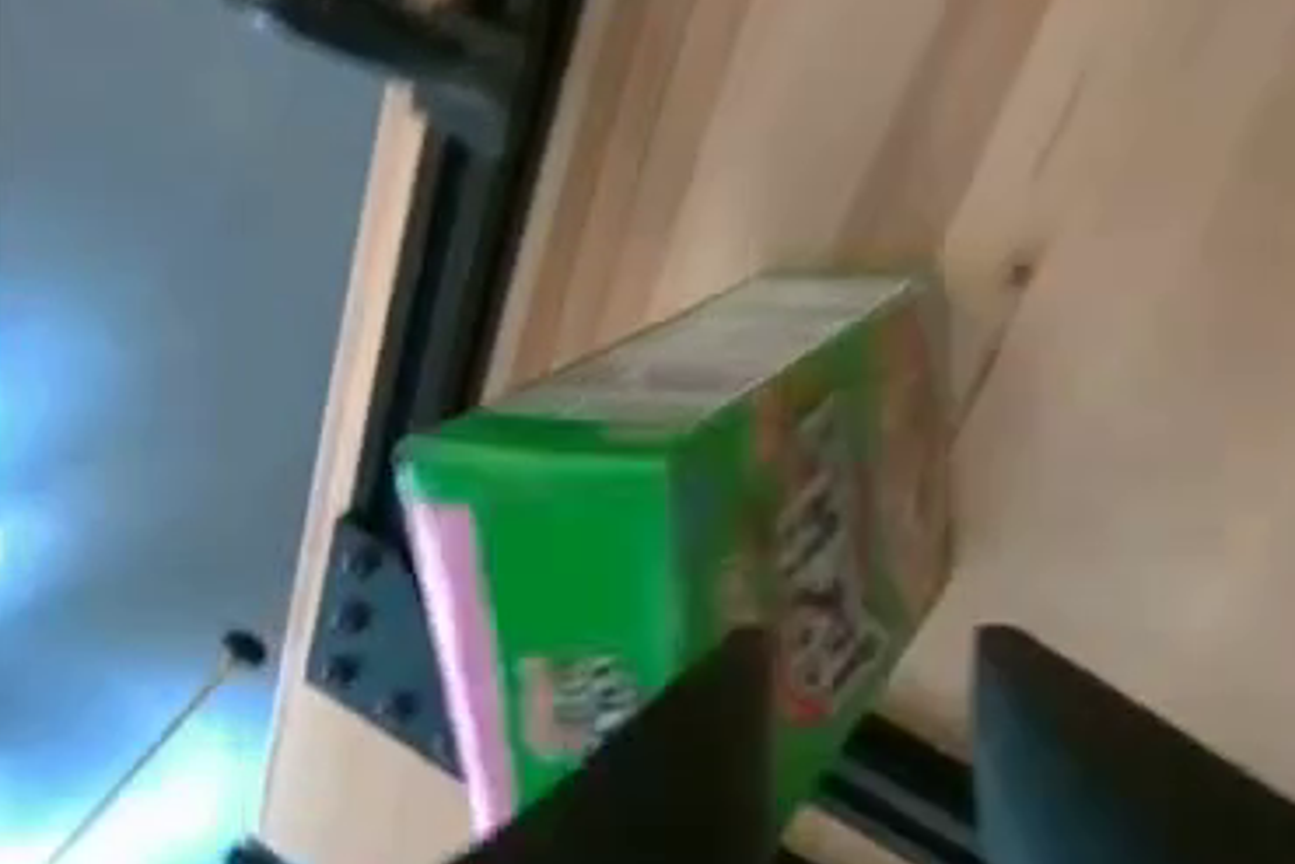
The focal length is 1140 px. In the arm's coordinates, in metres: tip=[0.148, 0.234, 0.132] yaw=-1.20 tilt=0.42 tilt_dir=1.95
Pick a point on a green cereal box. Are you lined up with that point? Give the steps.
Green cereal box: pixel (694, 491)
Spot straight below the gripper: (1123, 358)
Offset right in the image ≈ -0.033 m
Offset up in the image ≈ 0.007 m, ignoring height (the point only appears below the landing spot because of the viewpoint)
Image right, in the arm's axes = (cos(yaw), sin(yaw)) = (cos(-1.20), sin(-1.20)) = (0.362, -0.932)
Image up, in the arm's axes = (-sin(yaw), cos(yaw)) = (0.932, 0.362)
Move = offset right × image right + offset up × image up = -0.033 × (0.362, -0.932) + 0.007 × (0.932, 0.362) = (-0.005, 0.033) m
Target = tip + move = (0.148, 0.234) + (-0.005, 0.033) = (0.143, 0.267) m
Distance to move = √((-0.005)² + 0.033²) = 0.033 m
Lined up (within 0.02 m)? 0.033 ≥ 0.02, so no
